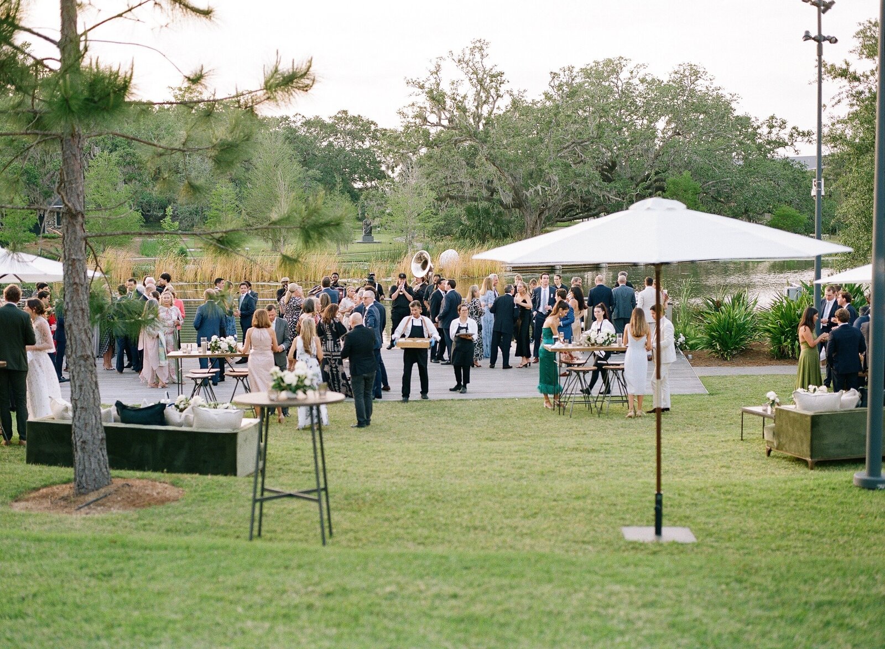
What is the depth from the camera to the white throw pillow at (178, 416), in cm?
1011.3
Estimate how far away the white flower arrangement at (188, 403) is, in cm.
1040.6
